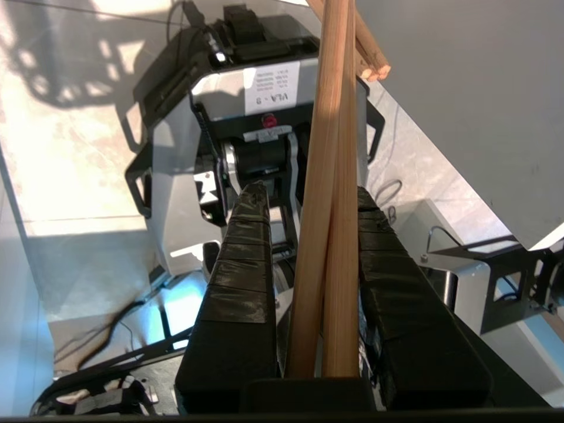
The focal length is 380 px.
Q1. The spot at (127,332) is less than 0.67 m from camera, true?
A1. Nope

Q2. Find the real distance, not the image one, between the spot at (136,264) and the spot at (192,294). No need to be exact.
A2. Approximately 33 cm

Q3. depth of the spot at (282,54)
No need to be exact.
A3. Approximately 68 cm

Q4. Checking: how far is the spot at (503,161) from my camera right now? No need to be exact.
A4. Approximately 19 cm

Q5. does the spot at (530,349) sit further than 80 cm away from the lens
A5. Yep

